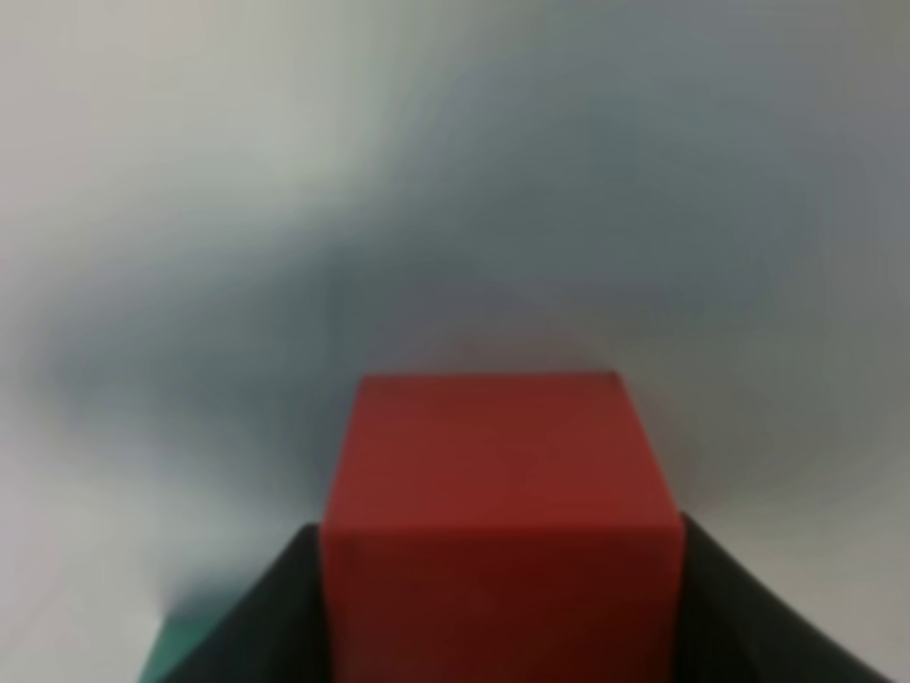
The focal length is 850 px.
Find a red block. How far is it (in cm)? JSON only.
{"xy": [504, 527], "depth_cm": 10.2}
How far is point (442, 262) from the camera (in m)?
0.122
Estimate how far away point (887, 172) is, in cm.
11.5
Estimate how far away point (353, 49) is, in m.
0.112
